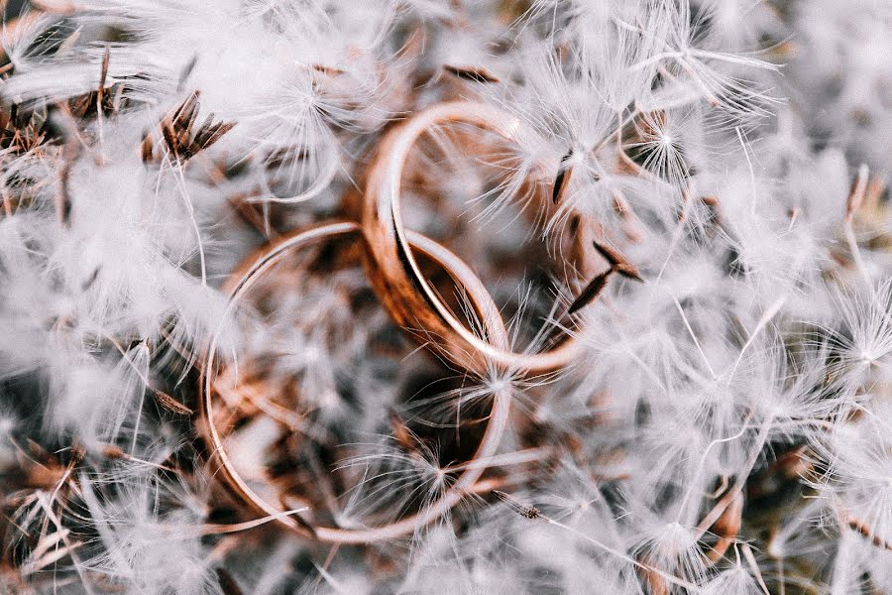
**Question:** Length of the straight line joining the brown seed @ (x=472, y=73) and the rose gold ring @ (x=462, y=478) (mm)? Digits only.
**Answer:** 27

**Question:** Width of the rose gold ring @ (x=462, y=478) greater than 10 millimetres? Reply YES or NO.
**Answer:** YES.

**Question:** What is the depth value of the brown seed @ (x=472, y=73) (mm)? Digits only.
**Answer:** 57

